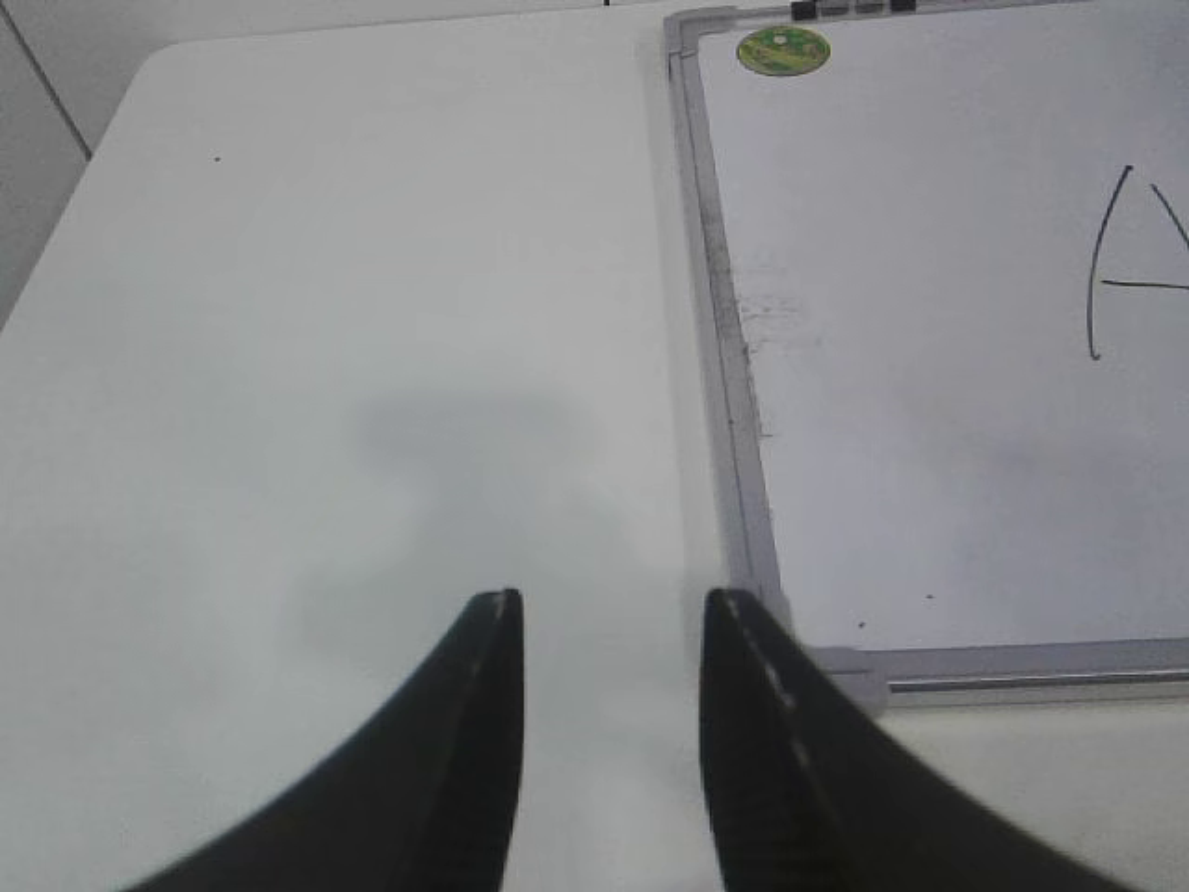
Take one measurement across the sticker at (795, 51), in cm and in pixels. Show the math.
Actual size ≈ 5.4 cm
Edge pixels: (738, 51), (829, 51)
Apparent size = 829 − 738 = 91 px
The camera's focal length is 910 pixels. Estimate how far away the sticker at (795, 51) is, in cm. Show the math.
Depth = focal length × actual size / apparent size = 910 × 5.4 / 91 = 54.0 cm
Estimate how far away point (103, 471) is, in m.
0.409
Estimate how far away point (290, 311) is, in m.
0.466
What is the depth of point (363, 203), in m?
0.518
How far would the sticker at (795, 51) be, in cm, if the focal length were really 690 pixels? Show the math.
Depth = focal length × actual size / apparent size = 690 × 5.4 / 91 = 40.9 cm
